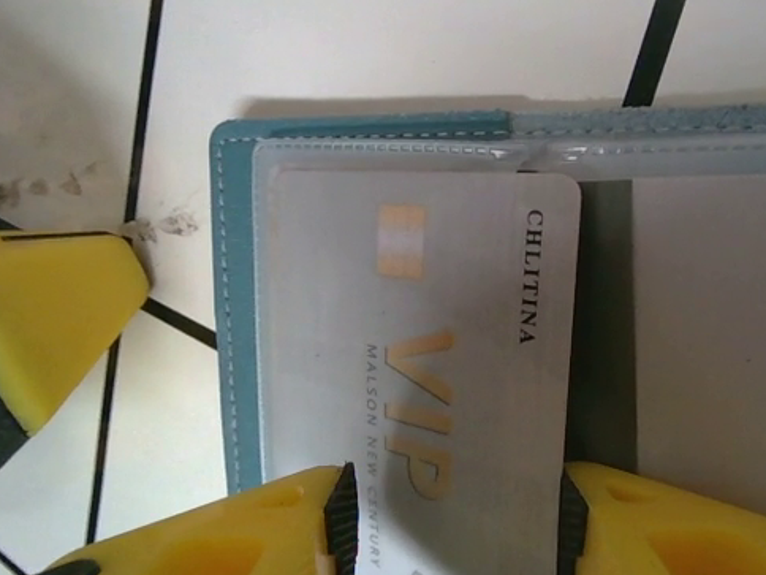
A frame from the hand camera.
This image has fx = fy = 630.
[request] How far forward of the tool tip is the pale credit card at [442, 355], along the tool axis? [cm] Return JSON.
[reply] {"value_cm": 0.6}
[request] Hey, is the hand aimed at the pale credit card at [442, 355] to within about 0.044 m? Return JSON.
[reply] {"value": true}
